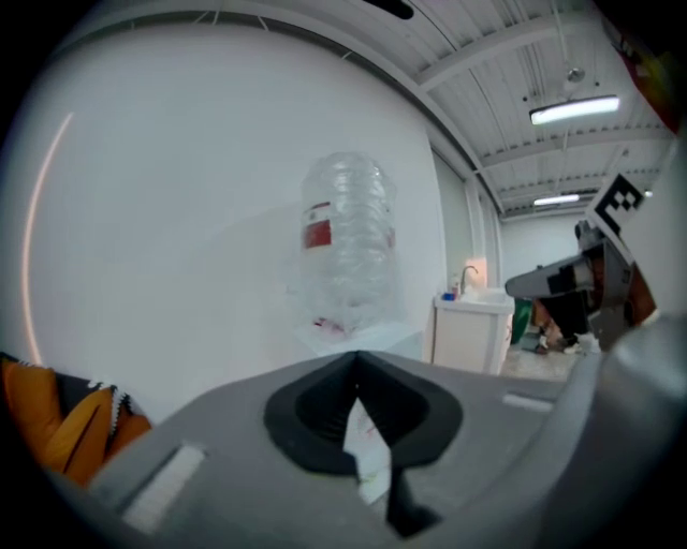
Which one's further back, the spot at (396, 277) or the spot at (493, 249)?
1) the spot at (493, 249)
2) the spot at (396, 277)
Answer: 1)
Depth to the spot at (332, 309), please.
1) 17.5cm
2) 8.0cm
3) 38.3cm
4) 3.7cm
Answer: 3)
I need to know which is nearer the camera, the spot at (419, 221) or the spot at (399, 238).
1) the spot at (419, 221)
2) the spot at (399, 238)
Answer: 2)
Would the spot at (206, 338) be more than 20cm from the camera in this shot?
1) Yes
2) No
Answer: 1)
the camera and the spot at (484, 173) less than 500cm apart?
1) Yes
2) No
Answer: 1)
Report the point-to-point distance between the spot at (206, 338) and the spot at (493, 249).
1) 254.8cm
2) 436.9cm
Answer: 2)
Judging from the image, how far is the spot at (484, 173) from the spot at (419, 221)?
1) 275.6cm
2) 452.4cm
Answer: 1)
